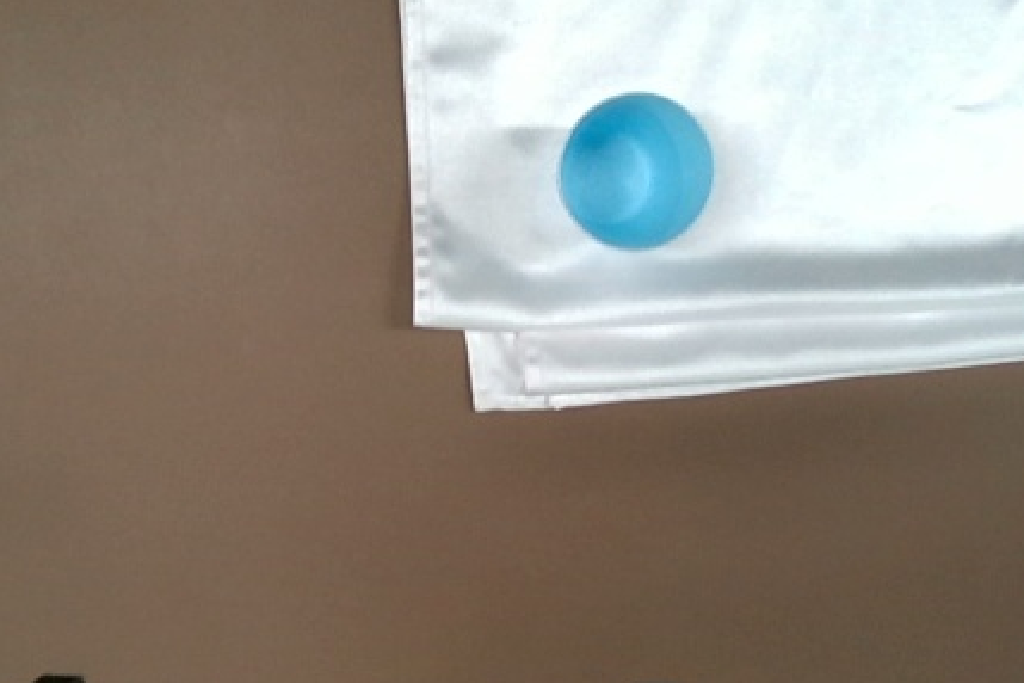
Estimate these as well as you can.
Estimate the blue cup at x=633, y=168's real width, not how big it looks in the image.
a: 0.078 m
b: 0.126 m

a

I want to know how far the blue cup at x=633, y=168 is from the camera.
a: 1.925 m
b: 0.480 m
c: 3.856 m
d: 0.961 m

b

